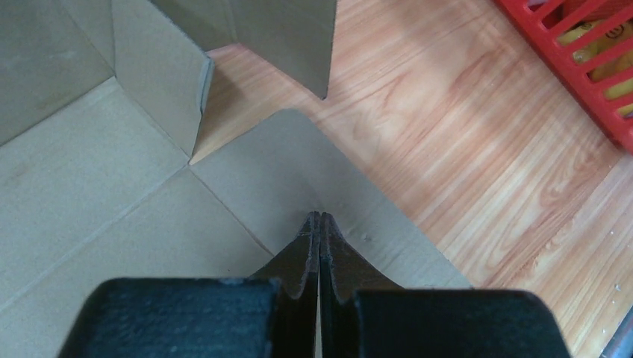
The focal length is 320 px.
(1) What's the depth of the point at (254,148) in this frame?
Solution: approximately 0.164 m
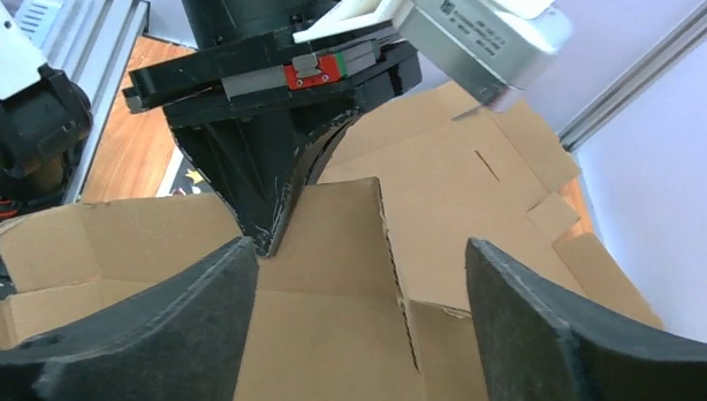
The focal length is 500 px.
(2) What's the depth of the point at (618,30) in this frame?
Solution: approximately 0.704 m
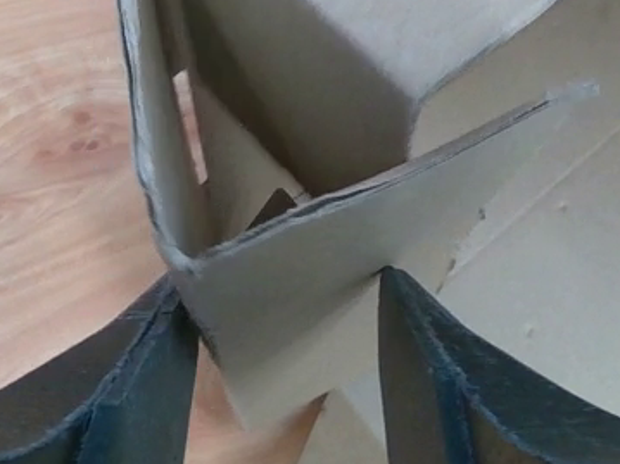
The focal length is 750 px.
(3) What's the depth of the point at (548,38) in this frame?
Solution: approximately 0.313 m
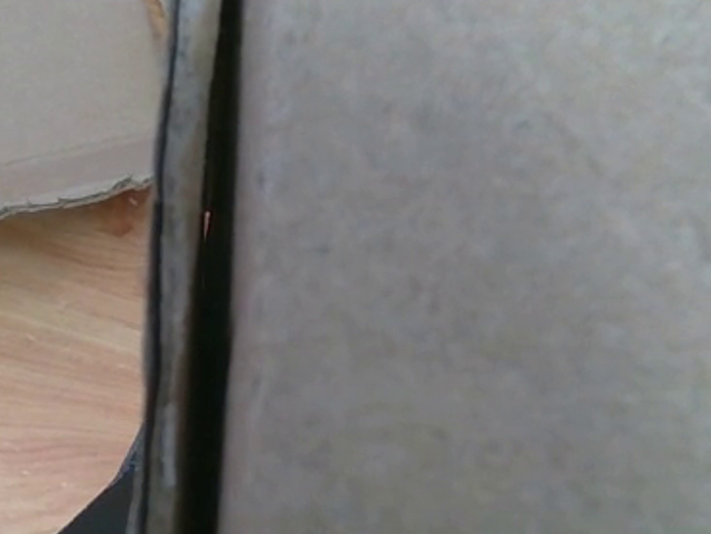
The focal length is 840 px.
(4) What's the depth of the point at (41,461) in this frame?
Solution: approximately 0.210 m
